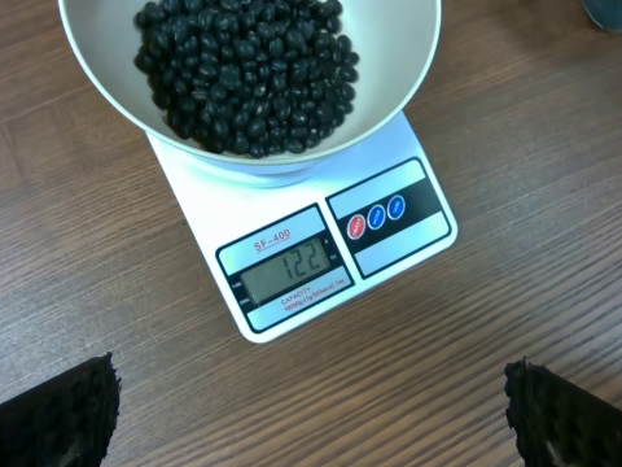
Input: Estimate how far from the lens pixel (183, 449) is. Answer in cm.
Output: The depth is 25.2 cm.
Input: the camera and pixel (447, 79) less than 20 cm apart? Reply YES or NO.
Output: NO
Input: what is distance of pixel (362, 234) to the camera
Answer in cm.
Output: Estimated at 26.3 cm.
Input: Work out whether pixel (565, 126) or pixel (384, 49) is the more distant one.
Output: It would be pixel (565, 126).
